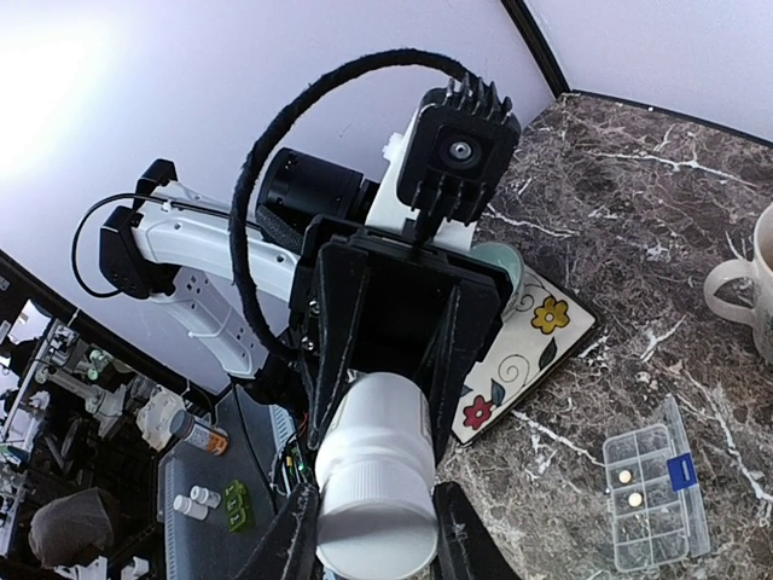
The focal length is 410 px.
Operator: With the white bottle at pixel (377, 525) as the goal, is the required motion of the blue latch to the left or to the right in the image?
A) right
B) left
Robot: B
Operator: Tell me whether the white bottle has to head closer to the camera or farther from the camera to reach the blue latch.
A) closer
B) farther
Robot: B
